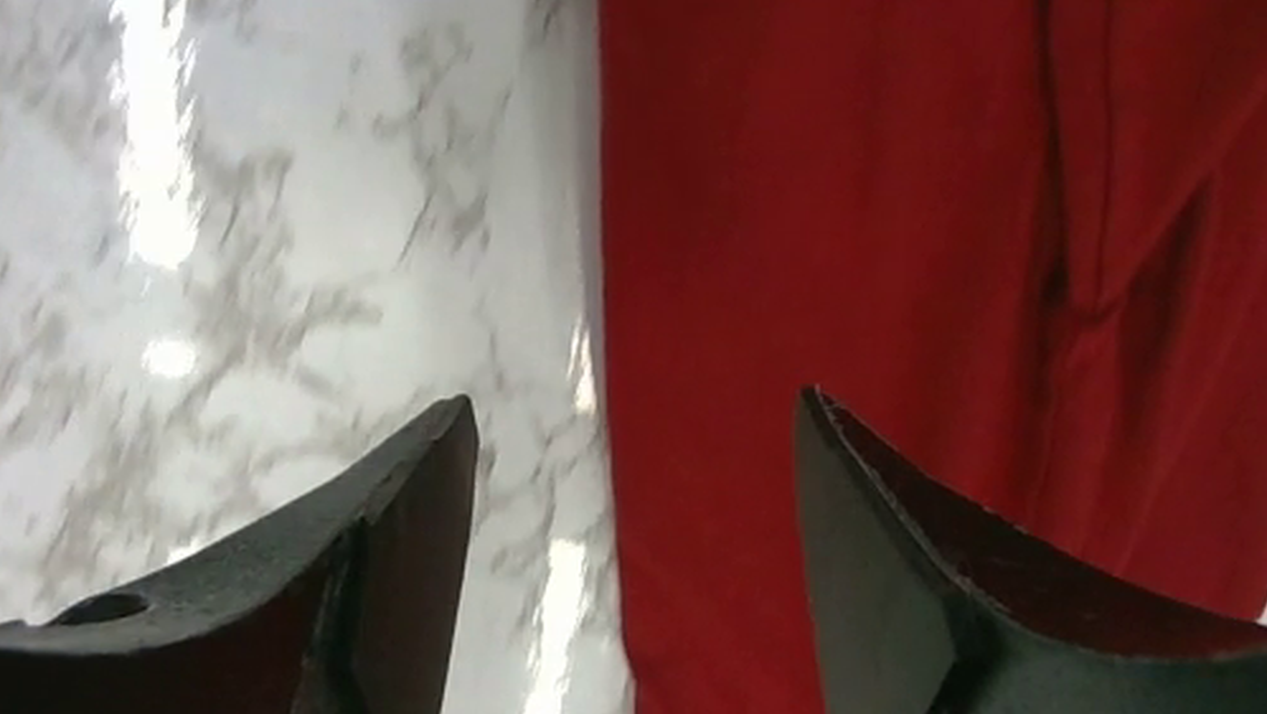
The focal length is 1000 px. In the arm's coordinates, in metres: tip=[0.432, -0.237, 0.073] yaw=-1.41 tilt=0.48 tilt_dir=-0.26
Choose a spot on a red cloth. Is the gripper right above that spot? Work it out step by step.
Red cloth: pixel (1019, 19)
Where the gripper would land: (575, 275)
Offset right in the image ≈ 0.084 m
Offset up in the image ≈ 0.047 m
Image right, in the arm's axes = (cos(yaw), sin(yaw)) = (cos(-1.41), sin(-1.41)) = (0.160, -0.987)
Image up, in the arm's axes = (-sin(yaw), cos(yaw)) = (0.987, 0.160)
Move = offset right · image right + offset up · image up = 0.084 · (0.160, -0.987) + 0.047 · (0.987, 0.160) = (0.060, -0.075) m
New position = tip + move = (0.432, -0.237) + (0.060, -0.075) = (0.492, -0.312) m
Distance to move = √(0.060² + (-0.075)²) = 0.096 m
Lined up (within 0.02 m)? 0.096 ≥ 0.02, so no
